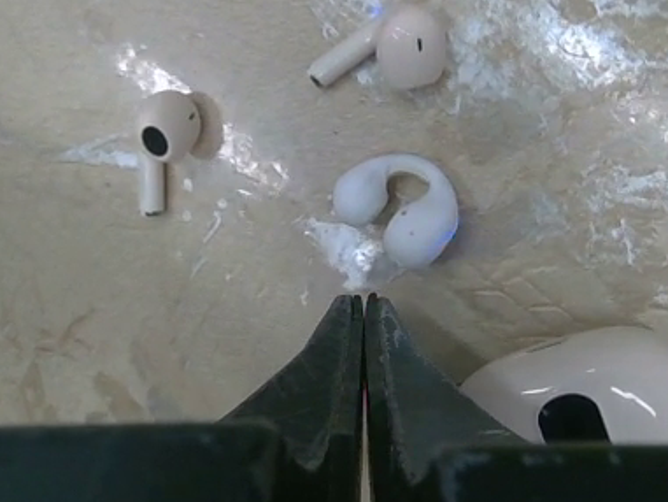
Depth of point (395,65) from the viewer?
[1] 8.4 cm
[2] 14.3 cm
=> 2
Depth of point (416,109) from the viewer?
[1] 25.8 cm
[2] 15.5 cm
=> 2
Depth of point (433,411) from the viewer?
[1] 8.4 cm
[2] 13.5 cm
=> 1
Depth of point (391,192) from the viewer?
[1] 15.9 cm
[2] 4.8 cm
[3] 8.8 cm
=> 1
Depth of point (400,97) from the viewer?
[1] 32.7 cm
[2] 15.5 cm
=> 2
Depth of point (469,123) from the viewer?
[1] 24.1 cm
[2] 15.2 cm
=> 2
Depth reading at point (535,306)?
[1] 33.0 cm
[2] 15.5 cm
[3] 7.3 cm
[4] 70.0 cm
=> 2
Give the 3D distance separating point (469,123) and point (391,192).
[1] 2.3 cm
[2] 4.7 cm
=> 1
